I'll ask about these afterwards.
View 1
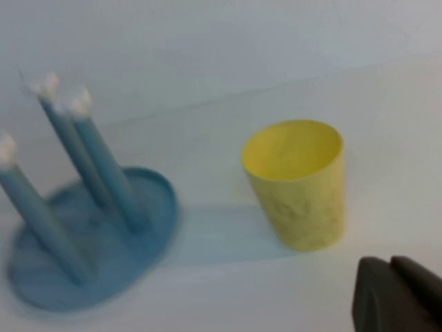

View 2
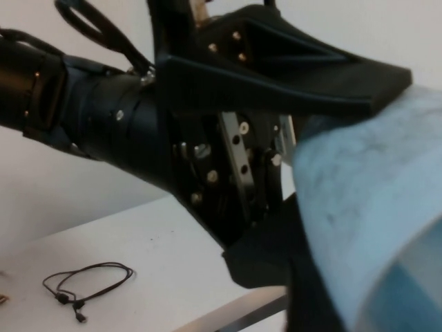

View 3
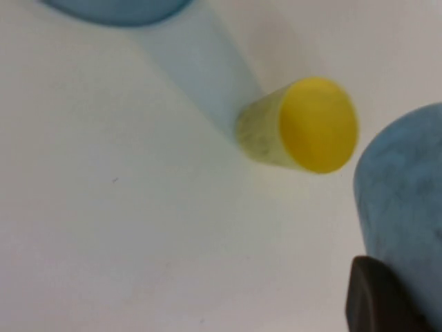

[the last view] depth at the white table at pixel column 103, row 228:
332 millimetres
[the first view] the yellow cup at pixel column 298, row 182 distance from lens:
283 millimetres
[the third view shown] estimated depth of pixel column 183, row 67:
358 millimetres
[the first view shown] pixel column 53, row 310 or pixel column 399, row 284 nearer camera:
Pixel column 399, row 284
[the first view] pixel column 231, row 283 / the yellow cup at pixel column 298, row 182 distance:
110 millimetres
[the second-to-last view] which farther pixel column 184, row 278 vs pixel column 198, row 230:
Pixel column 198, row 230
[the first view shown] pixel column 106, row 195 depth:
450 millimetres
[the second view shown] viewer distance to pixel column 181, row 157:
183 millimetres
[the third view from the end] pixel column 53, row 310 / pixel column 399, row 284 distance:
341 millimetres
